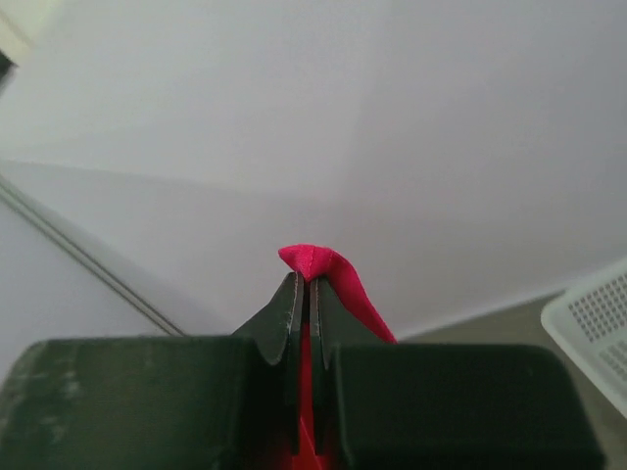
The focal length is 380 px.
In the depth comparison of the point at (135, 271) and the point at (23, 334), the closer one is the point at (23, 334).
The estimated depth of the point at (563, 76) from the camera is 21.3 inches.
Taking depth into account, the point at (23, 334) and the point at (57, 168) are 14.2 inches apart.
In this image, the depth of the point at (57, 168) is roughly 32.5 inches.
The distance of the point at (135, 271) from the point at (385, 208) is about 25.8 inches.
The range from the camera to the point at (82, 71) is 26.8 inches.
